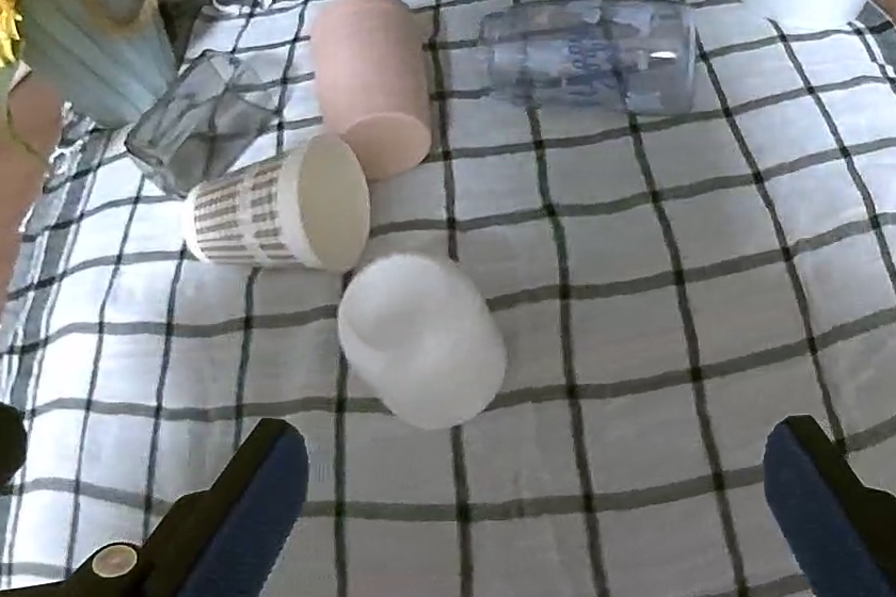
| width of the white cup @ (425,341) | 85 mm |
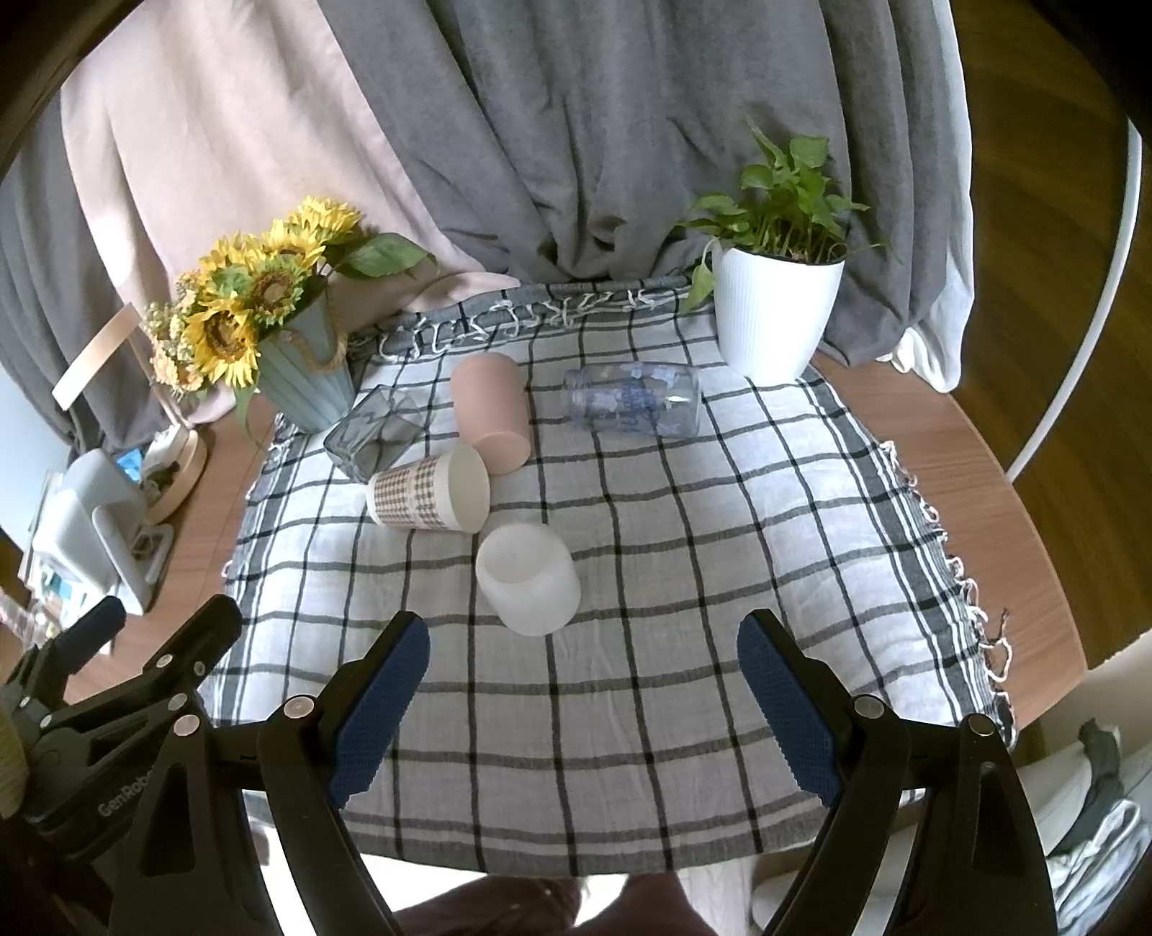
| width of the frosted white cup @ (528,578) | 63 mm |
